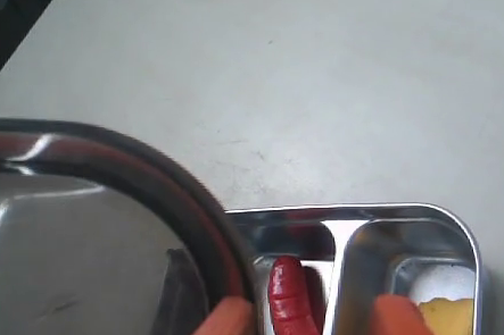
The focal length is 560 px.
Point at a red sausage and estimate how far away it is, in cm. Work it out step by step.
Pixel: (292, 323)
Opposite edges: (273, 329), (313, 319)
Apparent size = √((313 − 273)² + (329 − 319)²) = 41 px
Actual size ≈ 2.7 cm
Distance from the camera = focal length × actual size / apparent size = 560 × 2.7 / 41 = 36.9 cm
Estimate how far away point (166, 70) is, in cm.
60.5
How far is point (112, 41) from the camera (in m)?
0.702
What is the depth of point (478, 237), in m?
0.339
